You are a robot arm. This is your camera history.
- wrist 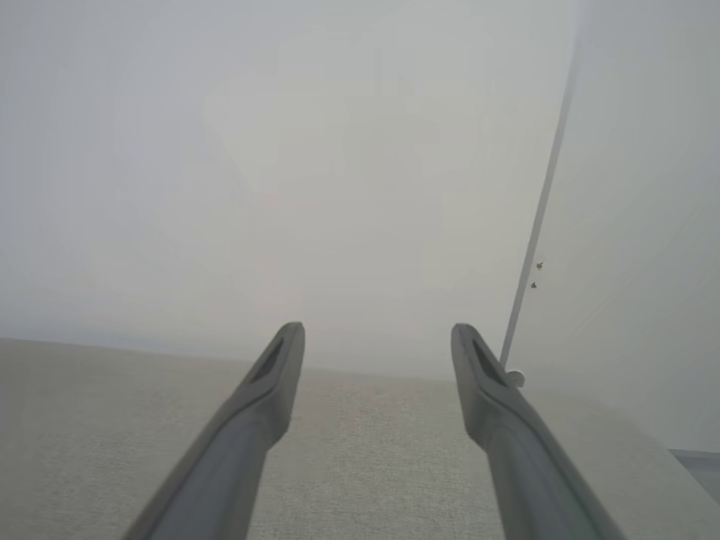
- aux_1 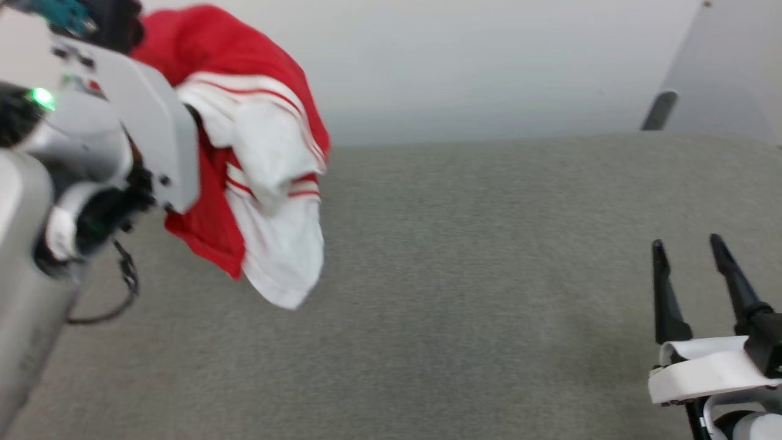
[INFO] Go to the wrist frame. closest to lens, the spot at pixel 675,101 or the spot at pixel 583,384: the spot at pixel 675,101
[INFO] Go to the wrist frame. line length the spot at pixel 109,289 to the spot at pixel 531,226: 697 millimeters
